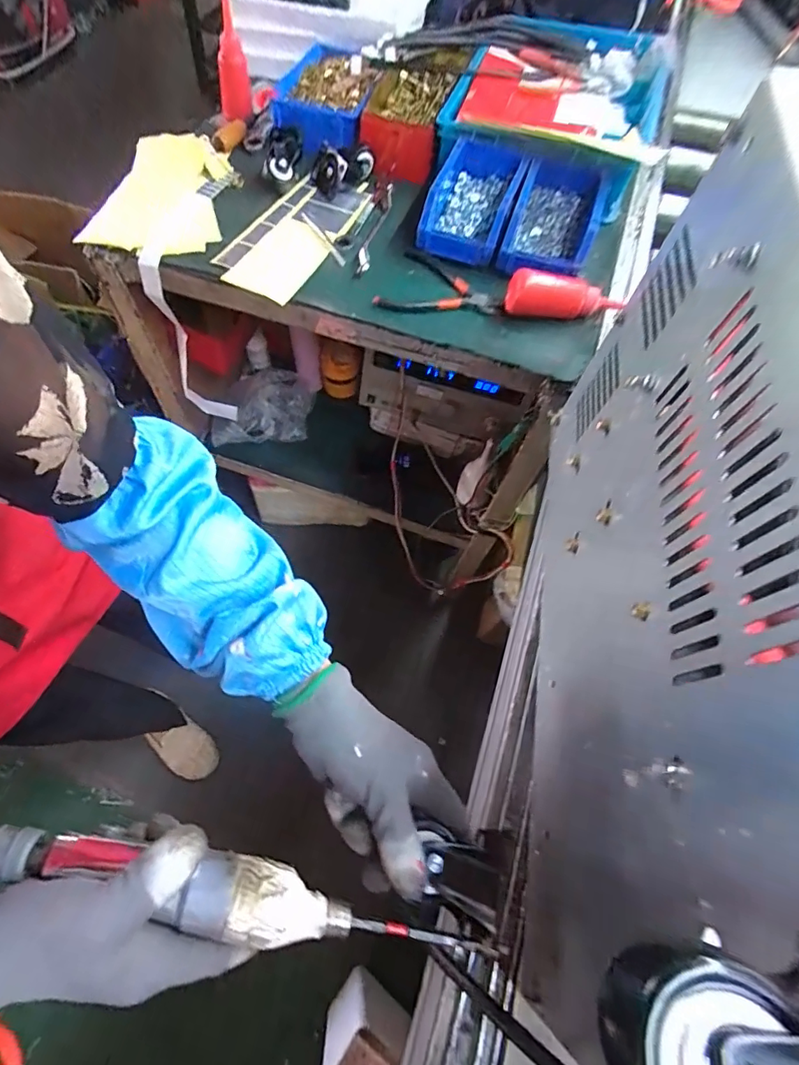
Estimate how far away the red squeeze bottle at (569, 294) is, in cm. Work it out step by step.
Endpoints: (505, 289), (620, 309)
Physical span ≈ 13.9 cm
Span in the image = √((620 - 505)² + (309 - 289)²) = 117 px
Focal length ≈ 480 px
Depth = focal length · physical span / span in the image = 480 · 13.9 / 117 = 57.0 cm
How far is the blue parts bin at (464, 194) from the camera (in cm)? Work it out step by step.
Endpoints: (492, 141), (448, 262)
Physical span ≈ 16.6 cm
Span in the image = √((492 - 448)² + (262 - 141)²) = 129 px
Depth = focal length · physical span / span in the image = 480 · 16.6 / 129 = 61.8 cm
